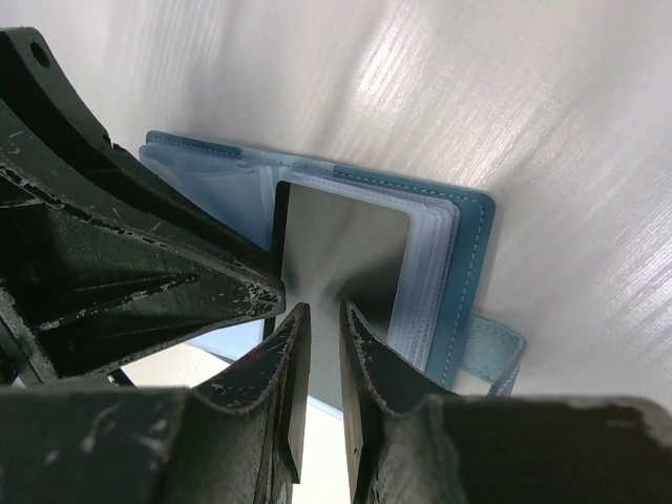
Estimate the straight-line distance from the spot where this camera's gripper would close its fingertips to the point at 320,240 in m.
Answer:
0.026

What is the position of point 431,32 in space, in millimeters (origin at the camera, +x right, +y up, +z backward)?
(29, 67, -123)

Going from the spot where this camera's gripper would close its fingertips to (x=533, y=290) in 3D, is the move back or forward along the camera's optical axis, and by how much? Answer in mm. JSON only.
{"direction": "back", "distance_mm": 24}

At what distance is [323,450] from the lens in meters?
0.190

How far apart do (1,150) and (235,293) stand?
0.077 metres

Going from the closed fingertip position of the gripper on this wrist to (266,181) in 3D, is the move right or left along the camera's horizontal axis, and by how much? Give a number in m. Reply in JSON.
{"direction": "left", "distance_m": 0.023}

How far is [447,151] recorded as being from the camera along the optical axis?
0.129 metres

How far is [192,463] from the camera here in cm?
3.3

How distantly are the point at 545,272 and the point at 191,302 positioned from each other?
11.7cm

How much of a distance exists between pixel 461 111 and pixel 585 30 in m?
0.035

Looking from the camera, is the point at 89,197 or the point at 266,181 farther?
the point at 266,181

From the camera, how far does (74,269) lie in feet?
0.427

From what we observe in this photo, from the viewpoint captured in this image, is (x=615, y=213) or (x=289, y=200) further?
(x=289, y=200)

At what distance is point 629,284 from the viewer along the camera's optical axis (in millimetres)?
111

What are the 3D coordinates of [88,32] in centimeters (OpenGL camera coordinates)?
(-12.6, 11.4, -20.8)

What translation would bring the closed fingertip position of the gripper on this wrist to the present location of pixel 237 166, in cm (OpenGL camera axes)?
(-3.5, 5.6, -1.5)

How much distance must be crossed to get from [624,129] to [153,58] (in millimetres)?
188

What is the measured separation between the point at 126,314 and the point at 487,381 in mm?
126

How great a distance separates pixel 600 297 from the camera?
11.6cm

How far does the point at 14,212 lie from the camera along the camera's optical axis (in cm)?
11.7

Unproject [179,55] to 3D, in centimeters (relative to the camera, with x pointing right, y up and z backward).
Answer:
(-6.9, 8.8, -17.9)

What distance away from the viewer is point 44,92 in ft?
0.406

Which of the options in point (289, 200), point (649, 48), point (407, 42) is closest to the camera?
point (649, 48)

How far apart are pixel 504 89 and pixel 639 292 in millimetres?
67

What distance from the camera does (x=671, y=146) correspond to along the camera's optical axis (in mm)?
100

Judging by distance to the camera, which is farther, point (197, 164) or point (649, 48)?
point (197, 164)

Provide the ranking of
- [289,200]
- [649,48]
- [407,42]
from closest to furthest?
[649,48]
[407,42]
[289,200]
